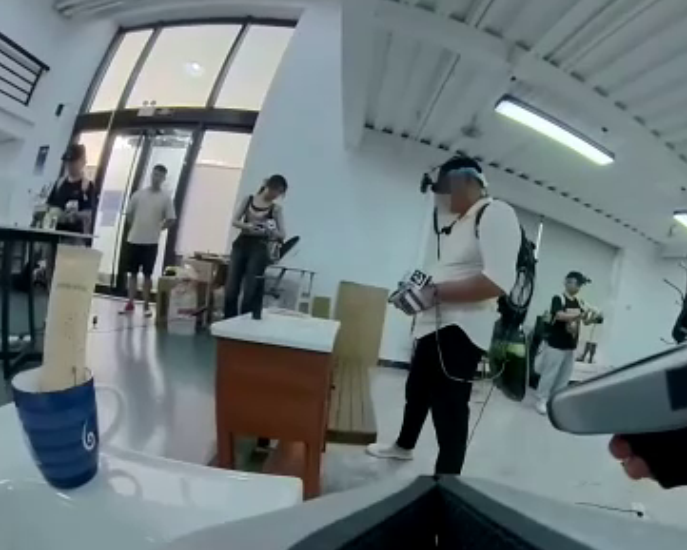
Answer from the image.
> Say the depth of pixel x=349, y=179. Report lengths in cm.
357 cm
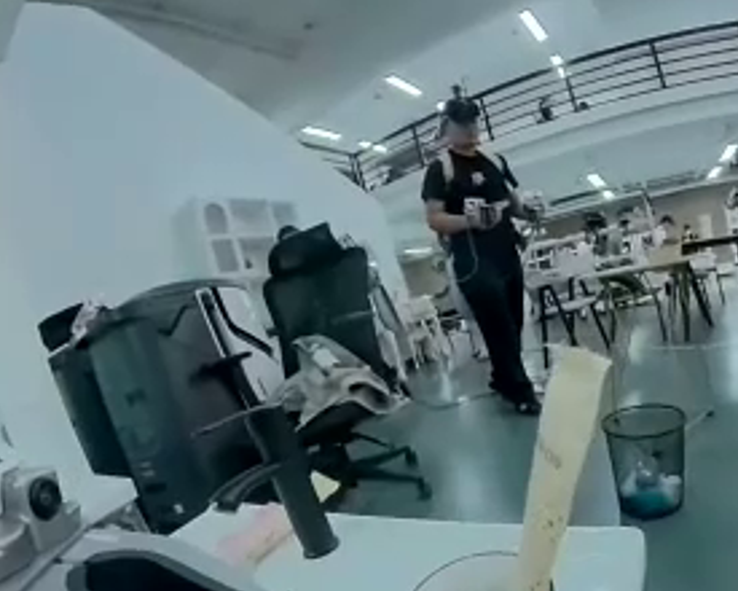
> Say the depth of pixel x=242, y=213. Report lengths in cm.
335 cm
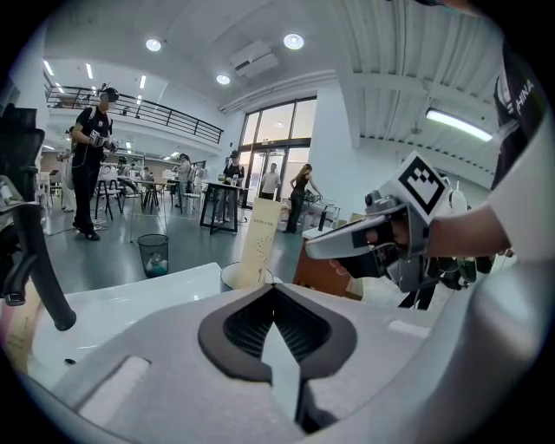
> Say the depth of pixel x=232, y=242. Report lengths in cm.
172 cm
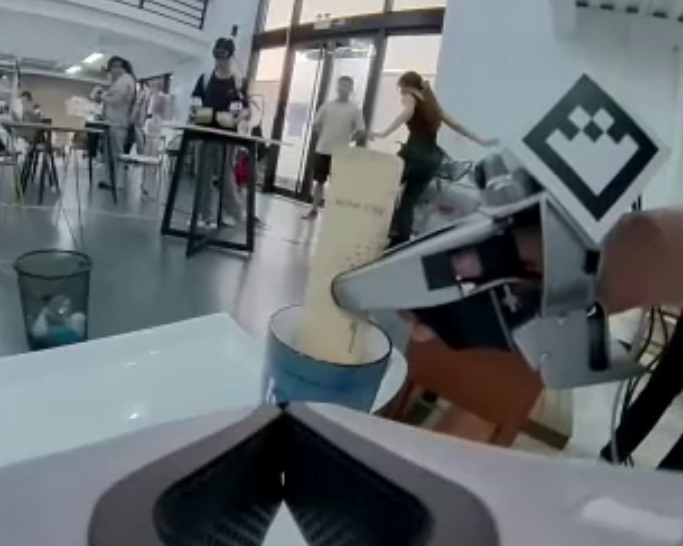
> Say the depth of pixel x=473, y=128. Report lengths in cm.
312 cm
